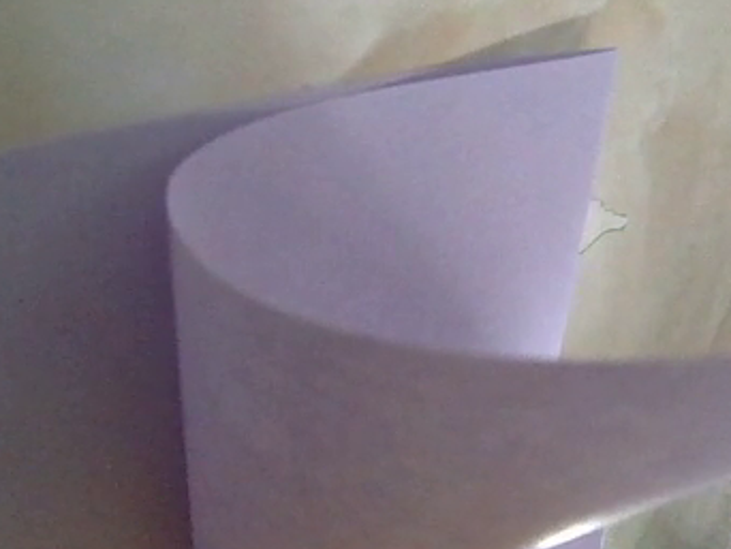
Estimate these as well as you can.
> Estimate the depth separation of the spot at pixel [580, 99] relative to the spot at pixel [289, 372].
about 1 in
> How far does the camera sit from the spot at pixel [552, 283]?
about 4 in
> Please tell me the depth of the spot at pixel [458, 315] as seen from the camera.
about 4 in
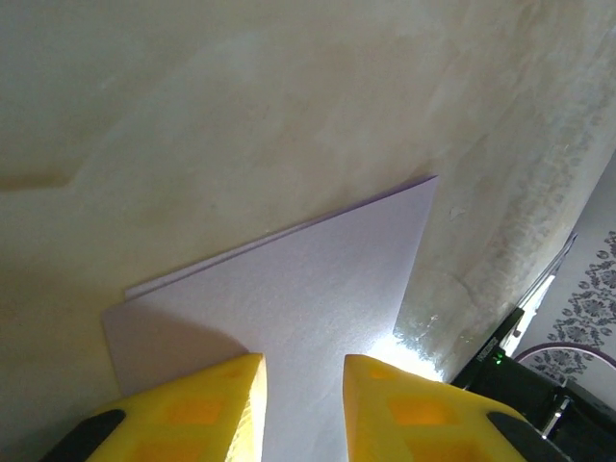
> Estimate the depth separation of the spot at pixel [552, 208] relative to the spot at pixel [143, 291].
about 10 in
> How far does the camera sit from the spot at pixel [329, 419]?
about 6 in
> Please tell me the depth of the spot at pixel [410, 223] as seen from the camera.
about 5 in
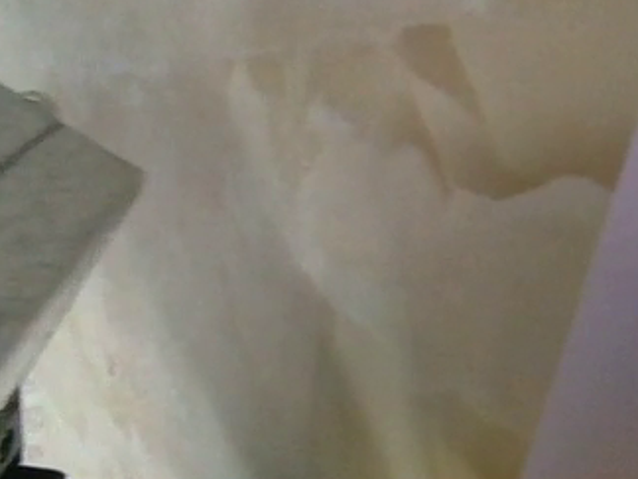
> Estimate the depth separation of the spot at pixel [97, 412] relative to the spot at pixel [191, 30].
about 3 in
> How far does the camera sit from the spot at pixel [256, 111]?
about 5 in
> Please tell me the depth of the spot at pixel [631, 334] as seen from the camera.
about 3 in
